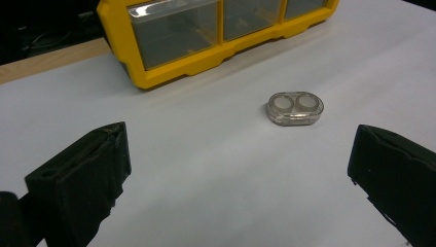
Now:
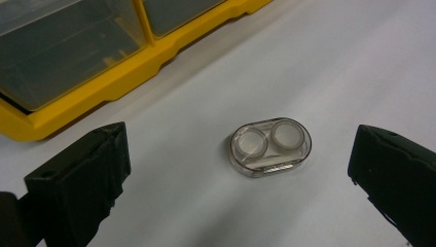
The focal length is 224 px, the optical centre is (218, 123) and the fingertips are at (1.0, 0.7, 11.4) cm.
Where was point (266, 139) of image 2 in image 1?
[292, 102]
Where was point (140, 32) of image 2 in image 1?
[215, 36]
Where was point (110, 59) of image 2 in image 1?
[192, 50]
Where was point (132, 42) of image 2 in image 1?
[207, 42]
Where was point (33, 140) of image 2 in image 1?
[142, 88]
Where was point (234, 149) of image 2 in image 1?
[270, 106]
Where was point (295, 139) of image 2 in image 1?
[312, 103]
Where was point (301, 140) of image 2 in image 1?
[317, 104]
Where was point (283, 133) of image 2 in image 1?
[304, 100]
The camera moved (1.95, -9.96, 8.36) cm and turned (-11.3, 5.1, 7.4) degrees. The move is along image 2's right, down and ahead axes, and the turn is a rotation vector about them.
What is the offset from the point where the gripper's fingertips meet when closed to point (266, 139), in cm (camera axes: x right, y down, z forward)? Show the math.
In image 1: (292, 102)
Lens distortion: small
Corrected for the turn = (292, 102) rotated by (11.3, -5.1, -7.4) degrees = (267, 49)
Parallax in y = 49 - 139 = -90 px
Pixels from centre = 49 - 123 = -74 px
Depth = (focal length · move down - pixels from centre · move ahead) / parallax = (224 · (-9.96) - (-74) · 8.36) / (-90) = (-2231.04 - (-618.64)) / (-90) = -1612.4 / (-90) = 17.9 cm
Right of the camera = (x - centre x) · depth / focal length = (266 - 218) · 17.9 / 224 = 3.8 cm
Down from the camera = (y - centre y) · depth / focal length = (139 - 123) · 17.9 / 224 = 1.3 cm
Offset = (right, down, depth) - fingertips = (3.8, 1.3, 17.9) - (1.0, 0.7, 11.4) = (2.8, 0.6, 6.5) cm
Between the fingers? no
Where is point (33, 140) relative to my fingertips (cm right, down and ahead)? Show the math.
In image 1: (142, 88)
Lens distortion: small
Corrected for the turn = (142, 88) rotated by (11.3, -5.1, -7.4) degrees = (107, 51)
Parallax in y = 51 - 140 = -89 px
Pixels from centre = 51 - 123 = -72 px
Depth = (focal length · move down - pixels from centre · move ahead) / parallax = (224 · (-9.96) - (-72) · 8.36) / (-89) = (-2231.04 - (-601.92)) / (-89) = -1629.12 / (-89) = 18.3 cm
Right of the camera ≈ -15.3 cm
Down from the camera ≈ 1.4 cm
Offset = (right, down, depth) - fingertips = (-15.3, 1.4, 18.3) - (1.0, 0.7, 11.4) = (-16.3, 0.7, 6.9) cm
Between the fingers? no
